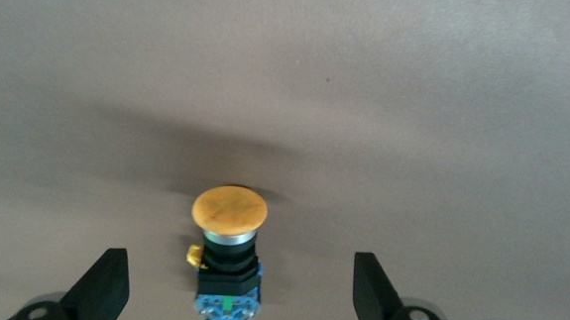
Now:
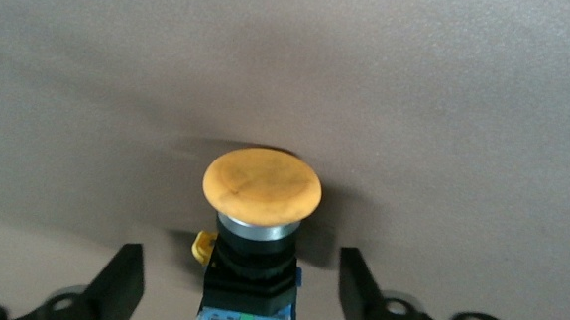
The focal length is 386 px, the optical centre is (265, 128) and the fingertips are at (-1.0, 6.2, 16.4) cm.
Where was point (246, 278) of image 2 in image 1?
[225, 271]
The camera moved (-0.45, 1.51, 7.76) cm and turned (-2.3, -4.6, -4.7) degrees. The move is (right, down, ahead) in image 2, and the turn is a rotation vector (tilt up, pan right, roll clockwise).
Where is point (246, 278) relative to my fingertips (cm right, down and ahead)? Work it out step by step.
Same point in image 1: (225, 271)
Lens distortion: small
Corrected for the turn = (225, 271) rotated by (2.3, 4.6, 4.7) degrees = (246, 250)
Parallax in y = 250 − 278 = -28 px
Pixels from centre = 250 − 128 = 122 px
Depth = (focal length × move down − pixels from centre × move ahead) / parallax = (386 × 1.51 − 122 × 7.76) / (-28) = (582.86 − 946.72) / (-28) = -363.86 / (-28) = 13.0 cm
Right of the camera = (x − centre x) × depth / focal length = (246 − 265) × 13.0 / 386 = -0.6 cm
Down from the camera = (y − centre y) × depth / focal length = (278 − 128) × 13.0 / 386 = 5.1 cm
From the fingertips = (right, down, depth) − fingertips = (-0.6, 5.1, 13.0) − (-1.0, 6.2, 16.4) = (0.4, -1.1, -3.4) cm
Between the fingers? maybe
